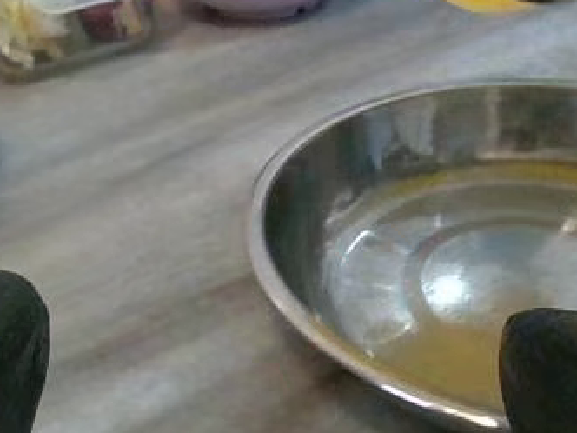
Which one is closer up, the surface at <226, 293> or the surface at <212, 204>?
Answer: surface at <226, 293>
closer one? the surface at <192, 355> / the surface at <219, 197>
Answer: surface at <192, 355>
Quick one: depth of the surface at <259, 183> (inches)?
Answer: 8.3
Work out how far the surface at <419, 219> is from the camera's viewpoint. Give it in inches.
Answer: 9.1
